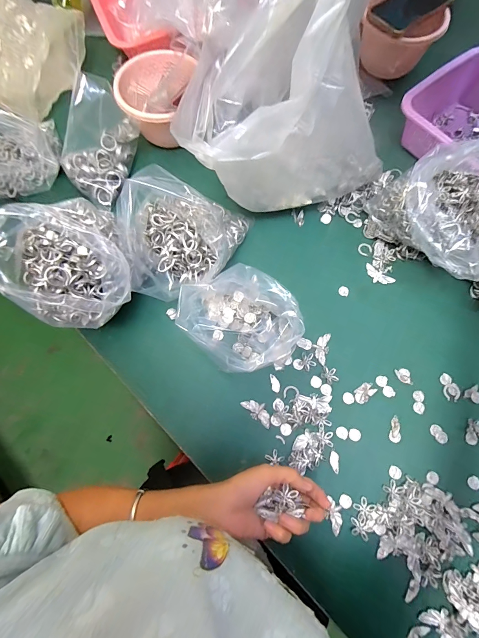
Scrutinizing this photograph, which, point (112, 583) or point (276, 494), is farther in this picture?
point (276, 494)

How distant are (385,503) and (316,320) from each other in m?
0.25

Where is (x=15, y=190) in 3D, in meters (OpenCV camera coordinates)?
(-0.375, -0.215, 0.524)

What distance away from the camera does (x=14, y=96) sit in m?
0.55

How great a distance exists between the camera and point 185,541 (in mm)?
247

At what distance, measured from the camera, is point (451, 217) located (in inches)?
17.24

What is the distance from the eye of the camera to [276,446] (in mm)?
410

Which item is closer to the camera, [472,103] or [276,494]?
[276,494]

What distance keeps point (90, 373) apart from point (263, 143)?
43.47 inches

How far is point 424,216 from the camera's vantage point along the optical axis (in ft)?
1.45

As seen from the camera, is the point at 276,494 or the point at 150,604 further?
the point at 276,494

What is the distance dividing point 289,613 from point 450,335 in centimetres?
40.5

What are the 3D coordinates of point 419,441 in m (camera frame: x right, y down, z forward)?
(0.239, 0.163, 0.415)

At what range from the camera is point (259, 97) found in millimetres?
372

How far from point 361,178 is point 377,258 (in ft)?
0.42

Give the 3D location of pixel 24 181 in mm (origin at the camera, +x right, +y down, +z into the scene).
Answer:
(-355, -228, 518)

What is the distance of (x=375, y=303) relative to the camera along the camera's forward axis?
1.557 feet

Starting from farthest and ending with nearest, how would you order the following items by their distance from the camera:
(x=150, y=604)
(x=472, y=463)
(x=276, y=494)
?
(x=472, y=463) > (x=276, y=494) > (x=150, y=604)

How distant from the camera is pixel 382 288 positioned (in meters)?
0.48

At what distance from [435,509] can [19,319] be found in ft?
4.38

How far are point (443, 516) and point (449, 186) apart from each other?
432 millimetres

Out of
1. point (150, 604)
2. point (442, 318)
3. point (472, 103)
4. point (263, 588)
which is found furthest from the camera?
point (472, 103)

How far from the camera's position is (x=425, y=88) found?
51.4 centimetres
